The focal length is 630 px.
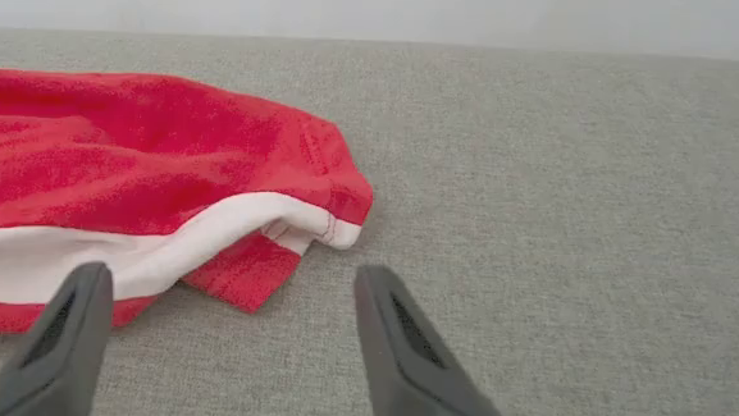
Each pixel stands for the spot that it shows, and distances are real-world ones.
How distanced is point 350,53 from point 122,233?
236 mm

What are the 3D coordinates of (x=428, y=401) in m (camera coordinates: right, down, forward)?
(0.007, 0.024, 0.084)

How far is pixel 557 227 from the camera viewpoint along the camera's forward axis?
28.1cm

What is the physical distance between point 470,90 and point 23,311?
26.8cm

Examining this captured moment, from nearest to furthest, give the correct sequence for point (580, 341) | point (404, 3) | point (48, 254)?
point (48, 254) < point (580, 341) < point (404, 3)

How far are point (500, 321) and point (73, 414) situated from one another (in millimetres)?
180

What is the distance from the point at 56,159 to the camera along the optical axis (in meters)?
0.209

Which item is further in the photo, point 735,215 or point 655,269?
point 735,215

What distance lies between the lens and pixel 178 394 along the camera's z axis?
197mm

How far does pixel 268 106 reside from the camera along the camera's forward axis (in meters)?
0.281

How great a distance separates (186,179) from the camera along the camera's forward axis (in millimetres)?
225

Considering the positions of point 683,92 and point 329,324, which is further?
point 683,92

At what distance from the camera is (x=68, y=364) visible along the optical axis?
7.8 cm

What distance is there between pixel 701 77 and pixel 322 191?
289 mm

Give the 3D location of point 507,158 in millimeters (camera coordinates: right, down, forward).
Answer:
(63, -24, 317)

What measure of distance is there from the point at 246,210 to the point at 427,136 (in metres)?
0.133

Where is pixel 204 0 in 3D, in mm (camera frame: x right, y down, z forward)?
(-148, -188, 553)

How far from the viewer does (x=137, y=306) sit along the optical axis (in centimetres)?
20.7

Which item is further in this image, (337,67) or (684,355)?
(337,67)

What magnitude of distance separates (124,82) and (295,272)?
0.105 m

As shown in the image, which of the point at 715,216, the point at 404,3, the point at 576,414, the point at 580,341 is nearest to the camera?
the point at 576,414

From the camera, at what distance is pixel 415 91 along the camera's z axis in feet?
1.208

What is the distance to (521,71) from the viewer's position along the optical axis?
407 millimetres
